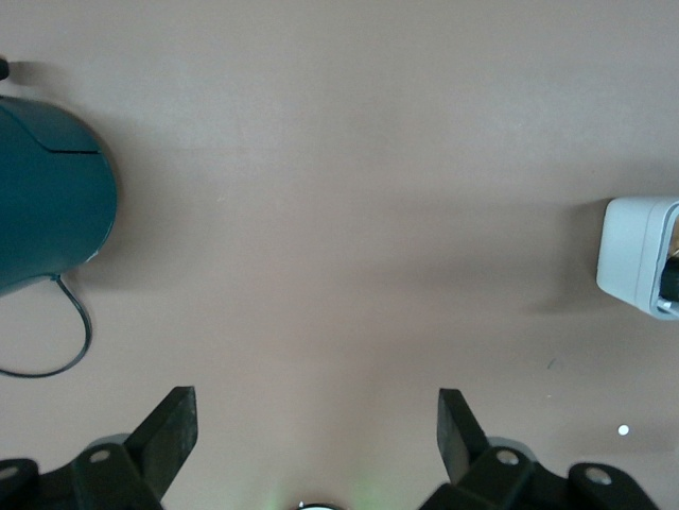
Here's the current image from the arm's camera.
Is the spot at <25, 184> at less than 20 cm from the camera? No.
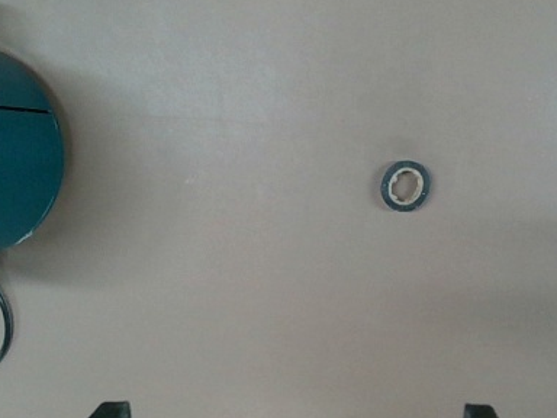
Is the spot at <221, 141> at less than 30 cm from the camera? No.
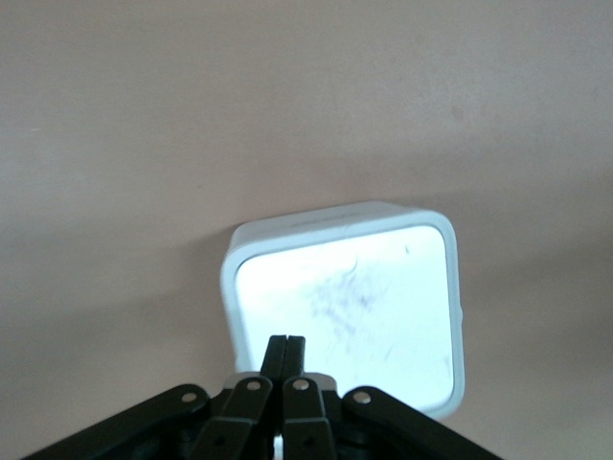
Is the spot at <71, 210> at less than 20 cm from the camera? No.
